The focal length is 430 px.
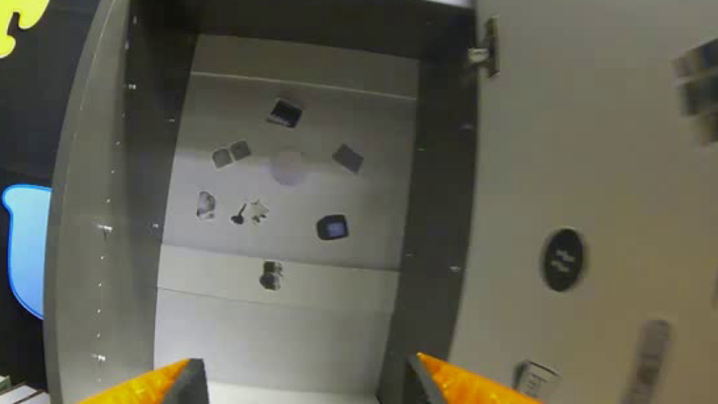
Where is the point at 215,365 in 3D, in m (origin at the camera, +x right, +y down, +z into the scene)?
(-0.204, 0.281, 0.569)

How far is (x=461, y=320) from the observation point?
36.2 cm

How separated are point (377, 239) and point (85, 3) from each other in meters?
0.713

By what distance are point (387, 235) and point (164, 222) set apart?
324 millimetres

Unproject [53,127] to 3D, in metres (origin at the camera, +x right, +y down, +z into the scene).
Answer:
(-0.505, -0.137, 0.575)

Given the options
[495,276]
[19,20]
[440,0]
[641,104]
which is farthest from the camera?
[19,20]

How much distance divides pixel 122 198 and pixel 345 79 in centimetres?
38.6

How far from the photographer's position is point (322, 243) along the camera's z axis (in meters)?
0.610

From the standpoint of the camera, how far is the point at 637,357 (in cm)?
16.1

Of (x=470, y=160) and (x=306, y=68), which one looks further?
(x=306, y=68)

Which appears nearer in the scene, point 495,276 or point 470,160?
point 495,276

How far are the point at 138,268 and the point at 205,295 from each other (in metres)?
0.128

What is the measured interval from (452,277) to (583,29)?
0.281 metres

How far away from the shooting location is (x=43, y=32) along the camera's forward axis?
57.3 centimetres

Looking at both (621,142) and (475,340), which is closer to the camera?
(621,142)

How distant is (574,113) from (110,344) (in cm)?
49.3

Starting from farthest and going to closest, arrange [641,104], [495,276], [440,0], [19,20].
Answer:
[19,20], [440,0], [495,276], [641,104]

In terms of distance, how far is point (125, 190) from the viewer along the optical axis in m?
0.413

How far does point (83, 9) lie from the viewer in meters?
0.594

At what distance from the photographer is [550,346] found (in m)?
0.231

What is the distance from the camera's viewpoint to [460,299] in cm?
37.9

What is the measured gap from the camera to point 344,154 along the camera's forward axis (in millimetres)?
625

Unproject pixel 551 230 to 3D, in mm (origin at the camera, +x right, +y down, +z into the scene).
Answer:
(125, 22, 259)
